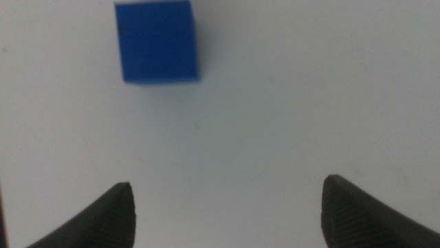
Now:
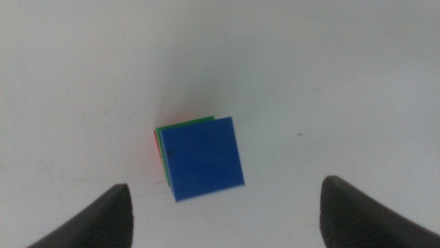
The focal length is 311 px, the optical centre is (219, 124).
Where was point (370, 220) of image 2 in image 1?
on the gripper
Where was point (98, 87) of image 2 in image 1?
out of view
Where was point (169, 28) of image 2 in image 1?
out of view
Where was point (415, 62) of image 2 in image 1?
out of view
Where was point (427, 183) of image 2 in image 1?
out of view
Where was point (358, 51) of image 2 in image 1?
out of view
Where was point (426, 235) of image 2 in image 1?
on the gripper
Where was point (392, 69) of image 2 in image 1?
out of view
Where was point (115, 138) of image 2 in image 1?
out of view
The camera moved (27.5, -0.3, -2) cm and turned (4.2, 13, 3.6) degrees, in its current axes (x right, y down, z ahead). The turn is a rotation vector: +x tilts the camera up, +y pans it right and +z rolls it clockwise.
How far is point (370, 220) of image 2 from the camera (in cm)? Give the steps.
Match in image 1: it moves with the camera, so can't triangulate
Depth ≈ 8.4 cm
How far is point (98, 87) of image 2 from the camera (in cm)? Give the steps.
Match in image 1: out of view, so can't triangulate
Depth ≈ 32.7 cm
